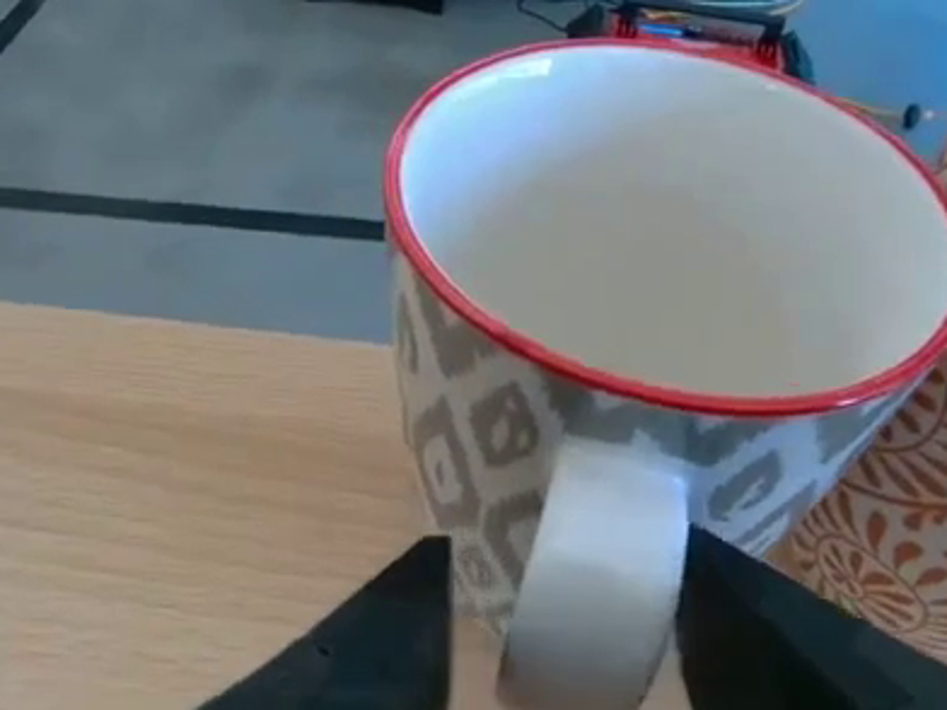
1. To tow the red-rimmed grey-patterned mug closer to the centre of the photo, which side of it should the rope be tied to, right or left?
left
2. Measuring sideways from the red-rimmed grey-patterned mug, which edge of the frame, left or right, could a ruler reach in the shortest distance?
right
